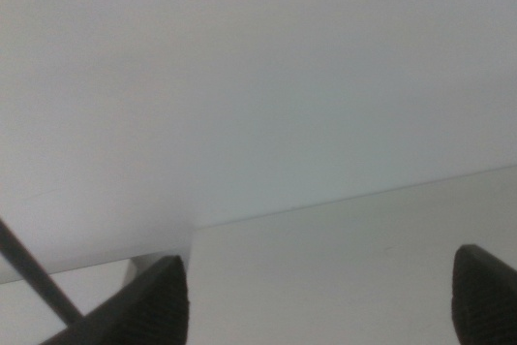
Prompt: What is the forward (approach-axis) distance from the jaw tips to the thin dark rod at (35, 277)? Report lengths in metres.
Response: 0.253 metres

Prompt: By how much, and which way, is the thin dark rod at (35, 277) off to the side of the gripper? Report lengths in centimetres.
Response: left: 26.3 centimetres

